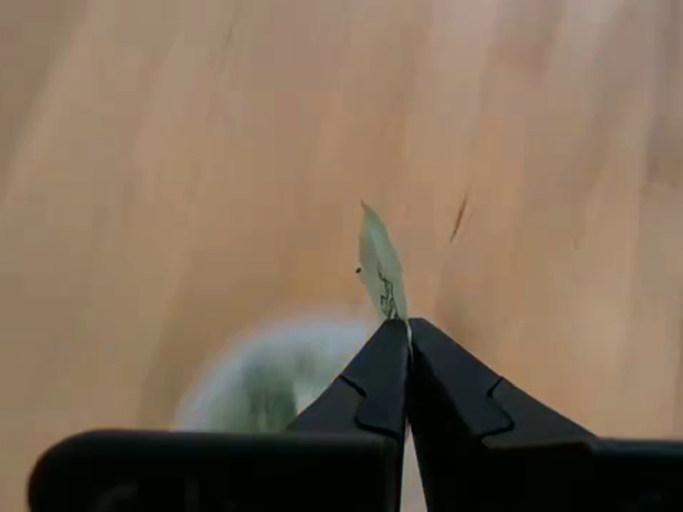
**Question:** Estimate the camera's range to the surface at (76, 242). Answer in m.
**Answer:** Estimated at 0.230 metres.

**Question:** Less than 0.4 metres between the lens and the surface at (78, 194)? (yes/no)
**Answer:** yes

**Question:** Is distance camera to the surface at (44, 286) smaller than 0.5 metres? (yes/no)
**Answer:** yes

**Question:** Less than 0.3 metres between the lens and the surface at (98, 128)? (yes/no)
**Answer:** yes

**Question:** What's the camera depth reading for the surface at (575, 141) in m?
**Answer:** Looks like 0.335 metres.

